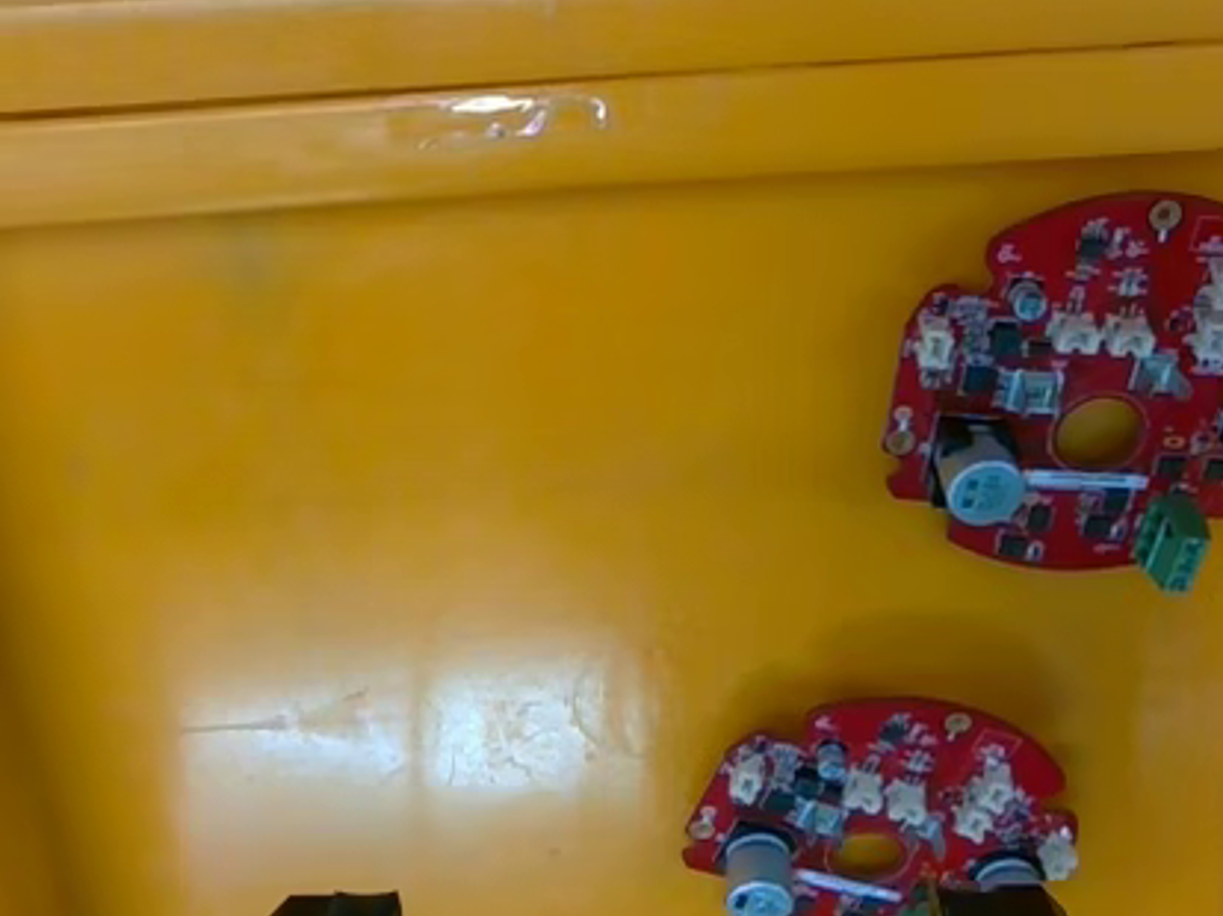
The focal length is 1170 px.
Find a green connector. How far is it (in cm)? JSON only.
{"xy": [1174, 542], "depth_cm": 24.7}
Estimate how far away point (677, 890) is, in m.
0.30
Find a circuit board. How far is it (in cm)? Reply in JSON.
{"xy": [1174, 311], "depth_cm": 23.1}
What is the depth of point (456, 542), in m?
0.26
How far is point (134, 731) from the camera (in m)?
0.28
